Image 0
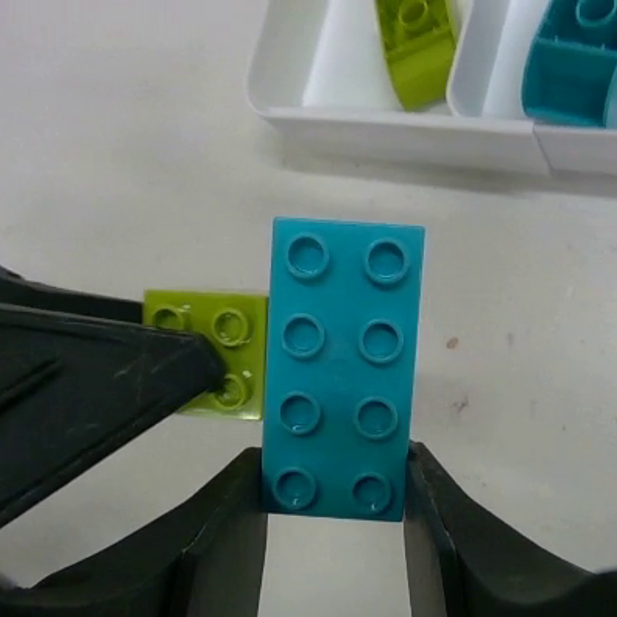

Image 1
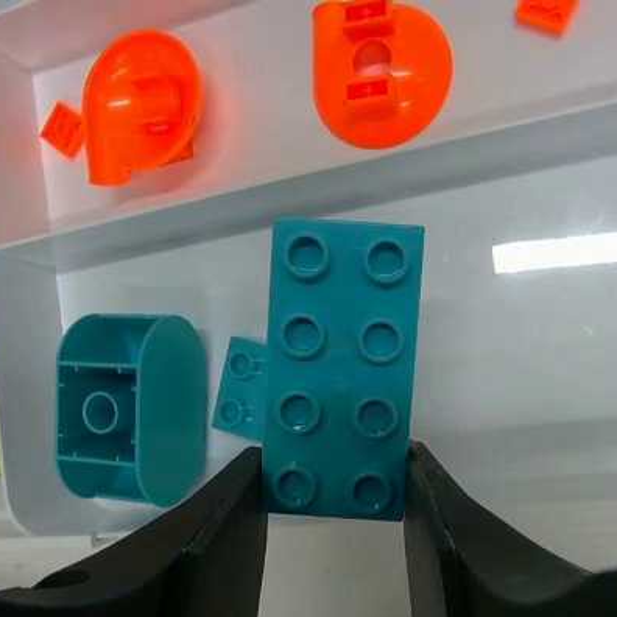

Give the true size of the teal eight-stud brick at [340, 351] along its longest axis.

6.0 centimeters

